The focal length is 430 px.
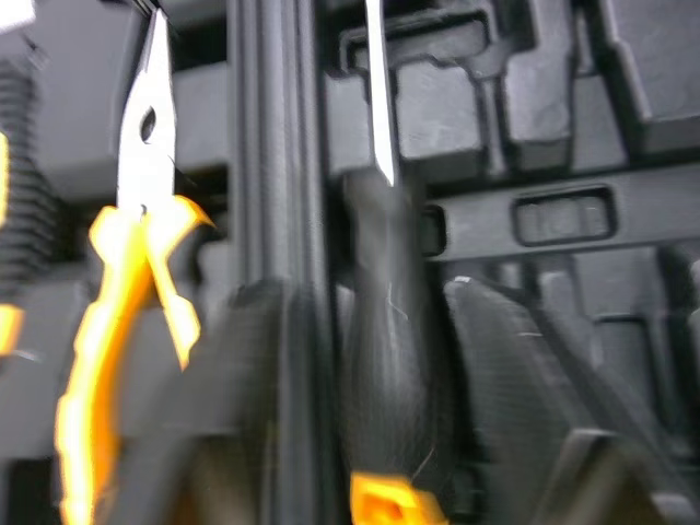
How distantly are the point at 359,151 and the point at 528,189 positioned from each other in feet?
0.150

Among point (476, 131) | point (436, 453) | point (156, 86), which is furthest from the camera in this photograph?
point (156, 86)

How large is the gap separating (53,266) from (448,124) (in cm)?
13.8

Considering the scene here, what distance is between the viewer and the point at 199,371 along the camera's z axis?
6.2 cm

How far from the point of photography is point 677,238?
100 millimetres

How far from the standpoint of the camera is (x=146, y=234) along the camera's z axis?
0.127 m

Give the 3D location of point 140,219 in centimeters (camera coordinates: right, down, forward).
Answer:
(-6.3, -1.2, 12.9)

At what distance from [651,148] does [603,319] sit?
0.042 m

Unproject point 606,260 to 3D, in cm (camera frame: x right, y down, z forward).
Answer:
(6.3, 0.0, 10.4)

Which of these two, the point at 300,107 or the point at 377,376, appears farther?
the point at 300,107

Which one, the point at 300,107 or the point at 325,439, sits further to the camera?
the point at 300,107

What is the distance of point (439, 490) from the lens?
0.080 m

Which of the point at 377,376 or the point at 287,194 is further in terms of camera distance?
the point at 287,194

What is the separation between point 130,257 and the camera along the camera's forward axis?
12.7cm

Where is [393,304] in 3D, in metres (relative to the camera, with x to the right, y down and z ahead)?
(0.009, 0.009, 0.086)

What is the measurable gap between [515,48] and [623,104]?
3.1cm

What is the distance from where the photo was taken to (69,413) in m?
0.121

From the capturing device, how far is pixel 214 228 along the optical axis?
12.8cm

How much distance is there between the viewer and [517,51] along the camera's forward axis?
11.2 cm

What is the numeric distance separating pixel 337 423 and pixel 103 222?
0.324 feet

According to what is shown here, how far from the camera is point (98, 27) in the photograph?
0.146 meters

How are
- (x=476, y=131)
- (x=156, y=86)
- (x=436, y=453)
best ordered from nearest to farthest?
1. (x=436, y=453)
2. (x=476, y=131)
3. (x=156, y=86)

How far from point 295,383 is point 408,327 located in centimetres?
2.5
